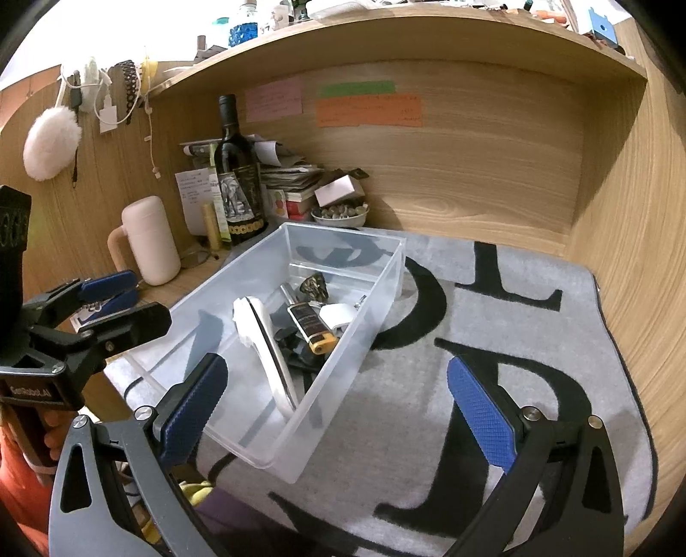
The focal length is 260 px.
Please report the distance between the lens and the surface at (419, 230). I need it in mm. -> 503 mm.
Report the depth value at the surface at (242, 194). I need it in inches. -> 15.5 in.
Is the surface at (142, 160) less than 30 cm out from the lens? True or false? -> False.
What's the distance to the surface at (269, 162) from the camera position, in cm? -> 43.2 cm.
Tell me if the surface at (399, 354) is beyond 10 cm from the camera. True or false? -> True.
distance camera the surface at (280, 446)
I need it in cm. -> 11.2 cm.
